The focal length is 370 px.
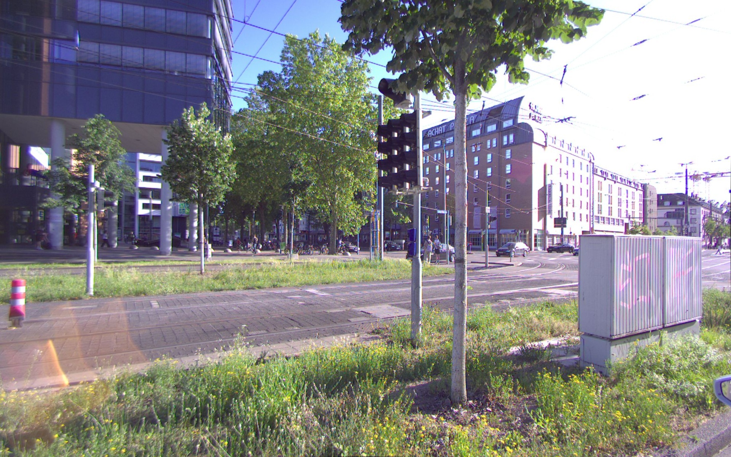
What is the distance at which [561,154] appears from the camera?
256 feet

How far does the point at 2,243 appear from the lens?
28.6 m

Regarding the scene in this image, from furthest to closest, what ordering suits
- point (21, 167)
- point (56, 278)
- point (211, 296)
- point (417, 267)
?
point (21, 167)
point (56, 278)
point (211, 296)
point (417, 267)

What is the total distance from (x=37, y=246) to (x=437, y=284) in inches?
1145

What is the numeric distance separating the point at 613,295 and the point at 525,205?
70634 millimetres

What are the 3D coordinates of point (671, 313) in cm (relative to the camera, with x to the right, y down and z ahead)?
(392, 101, 483)

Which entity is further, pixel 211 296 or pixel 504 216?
pixel 504 216

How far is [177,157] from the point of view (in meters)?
13.7

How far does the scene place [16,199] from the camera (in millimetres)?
28835

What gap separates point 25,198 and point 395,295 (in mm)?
33101

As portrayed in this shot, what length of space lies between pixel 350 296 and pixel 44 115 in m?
31.2

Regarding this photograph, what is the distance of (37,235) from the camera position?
1063 inches

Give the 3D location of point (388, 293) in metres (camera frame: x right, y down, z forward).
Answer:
(0.58, 1.71, 10.67)

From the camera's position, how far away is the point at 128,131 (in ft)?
105

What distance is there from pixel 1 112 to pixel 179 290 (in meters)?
28.5

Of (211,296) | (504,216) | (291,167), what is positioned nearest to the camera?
(211,296)

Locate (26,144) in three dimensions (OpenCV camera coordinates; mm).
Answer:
(-32677, -8006, 35835)

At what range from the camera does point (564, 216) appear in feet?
259

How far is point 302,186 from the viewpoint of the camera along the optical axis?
27.4m

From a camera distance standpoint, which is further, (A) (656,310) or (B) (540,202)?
(B) (540,202)

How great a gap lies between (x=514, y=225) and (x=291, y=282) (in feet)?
215

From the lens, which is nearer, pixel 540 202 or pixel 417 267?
pixel 417 267

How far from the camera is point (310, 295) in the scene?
33.5 feet
